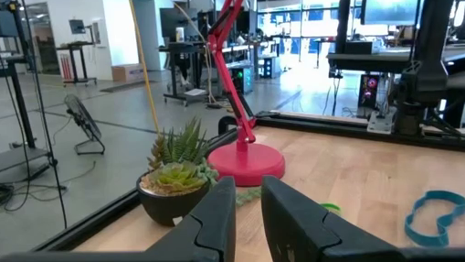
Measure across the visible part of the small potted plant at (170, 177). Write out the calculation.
True span ≈ 10.4 cm
Opposite edges: (139, 194), (206, 160)
Span in pixels = √((206 − 139)² + (194 − 160)²) = 75 px
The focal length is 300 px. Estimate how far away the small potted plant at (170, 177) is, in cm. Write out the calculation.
Depth = focal length × true span / span in pixels = 300 × 10.4 / 75 = 41.6 cm
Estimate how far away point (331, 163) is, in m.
0.58
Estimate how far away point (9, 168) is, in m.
2.13
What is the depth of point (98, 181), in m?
2.08
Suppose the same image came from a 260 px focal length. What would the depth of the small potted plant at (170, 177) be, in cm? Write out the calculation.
Depth = focal length × true span / span in pixels = 260 × 10.4 / 75 = 36.1 cm
